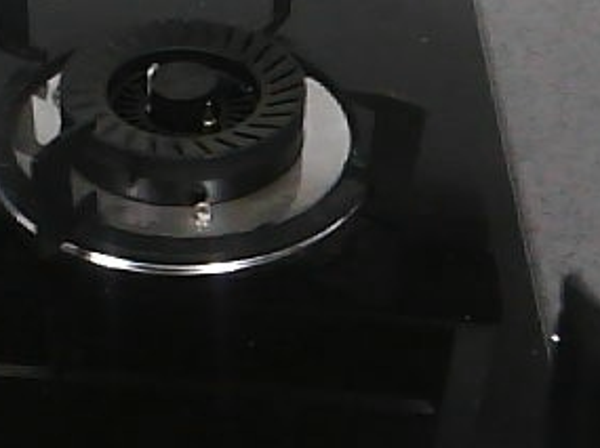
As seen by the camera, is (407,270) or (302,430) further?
(407,270)

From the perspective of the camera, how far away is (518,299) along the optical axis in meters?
0.42

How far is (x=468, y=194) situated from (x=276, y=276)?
10.3 cm

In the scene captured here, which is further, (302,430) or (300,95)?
(300,95)

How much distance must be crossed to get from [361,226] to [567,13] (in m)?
0.24

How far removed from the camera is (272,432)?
0.36 metres

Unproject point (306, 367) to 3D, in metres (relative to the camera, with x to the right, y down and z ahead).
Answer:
(0.002, 0.051, 0.382)

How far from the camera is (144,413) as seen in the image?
0.36 metres

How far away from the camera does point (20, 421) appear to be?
0.35 meters

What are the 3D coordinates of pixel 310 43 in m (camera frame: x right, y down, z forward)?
(0.006, -0.097, 0.550)

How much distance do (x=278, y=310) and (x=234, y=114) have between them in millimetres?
96

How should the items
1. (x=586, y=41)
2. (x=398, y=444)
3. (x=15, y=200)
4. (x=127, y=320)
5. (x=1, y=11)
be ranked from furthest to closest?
(x=586, y=41) → (x=1, y=11) → (x=15, y=200) → (x=127, y=320) → (x=398, y=444)

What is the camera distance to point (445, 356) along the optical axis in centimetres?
39.2

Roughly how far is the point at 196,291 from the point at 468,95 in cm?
19.7

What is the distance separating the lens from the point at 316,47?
547mm

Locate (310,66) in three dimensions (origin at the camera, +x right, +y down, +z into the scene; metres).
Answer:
(0.005, -0.078, 0.510)

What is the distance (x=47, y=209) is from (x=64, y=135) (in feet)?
0.11

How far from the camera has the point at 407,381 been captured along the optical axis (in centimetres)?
38.1

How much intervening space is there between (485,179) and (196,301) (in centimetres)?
15.1

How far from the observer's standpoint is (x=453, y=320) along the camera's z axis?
405 mm

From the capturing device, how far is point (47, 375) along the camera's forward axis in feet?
1.21

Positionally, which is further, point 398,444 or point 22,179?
point 22,179

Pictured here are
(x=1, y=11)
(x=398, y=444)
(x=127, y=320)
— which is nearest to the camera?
(x=398, y=444)
